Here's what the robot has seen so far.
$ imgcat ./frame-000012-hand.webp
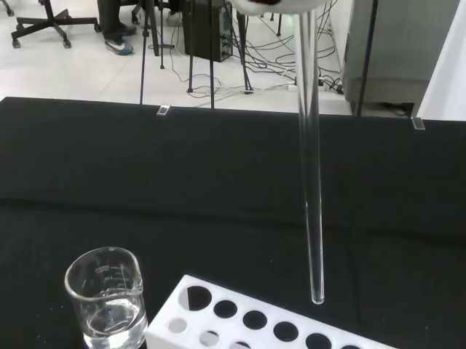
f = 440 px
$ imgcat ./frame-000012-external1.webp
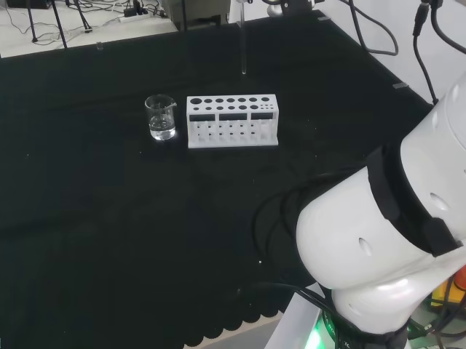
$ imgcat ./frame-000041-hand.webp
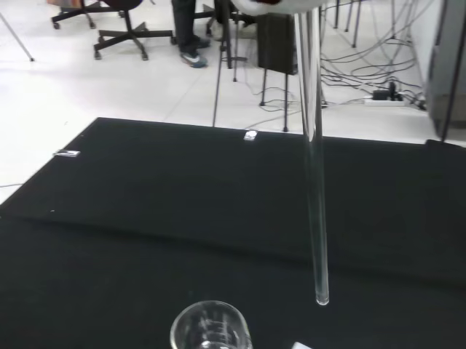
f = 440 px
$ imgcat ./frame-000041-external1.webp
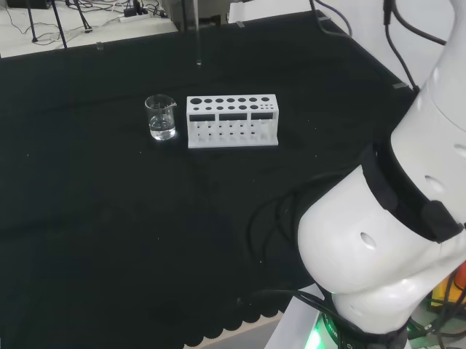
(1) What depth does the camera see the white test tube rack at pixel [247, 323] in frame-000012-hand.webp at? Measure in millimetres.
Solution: 396
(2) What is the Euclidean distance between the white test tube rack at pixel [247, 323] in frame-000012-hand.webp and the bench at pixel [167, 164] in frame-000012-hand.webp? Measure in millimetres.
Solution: 392
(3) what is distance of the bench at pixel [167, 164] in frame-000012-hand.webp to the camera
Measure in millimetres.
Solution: 737
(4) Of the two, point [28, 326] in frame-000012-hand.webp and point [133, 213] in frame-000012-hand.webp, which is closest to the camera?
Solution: point [28, 326] in frame-000012-hand.webp
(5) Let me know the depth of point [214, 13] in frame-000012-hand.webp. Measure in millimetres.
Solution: 2354
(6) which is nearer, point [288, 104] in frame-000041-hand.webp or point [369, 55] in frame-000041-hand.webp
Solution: point [288, 104] in frame-000041-hand.webp
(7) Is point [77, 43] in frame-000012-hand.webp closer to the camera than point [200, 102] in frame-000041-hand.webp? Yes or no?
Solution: no
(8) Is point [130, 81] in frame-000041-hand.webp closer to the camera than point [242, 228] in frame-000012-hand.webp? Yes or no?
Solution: no
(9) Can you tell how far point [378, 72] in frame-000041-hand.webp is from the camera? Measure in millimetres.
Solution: 2828
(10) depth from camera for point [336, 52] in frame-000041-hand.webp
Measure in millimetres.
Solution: 3153
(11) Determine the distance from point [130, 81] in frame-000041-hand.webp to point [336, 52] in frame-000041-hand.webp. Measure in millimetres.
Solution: 1440
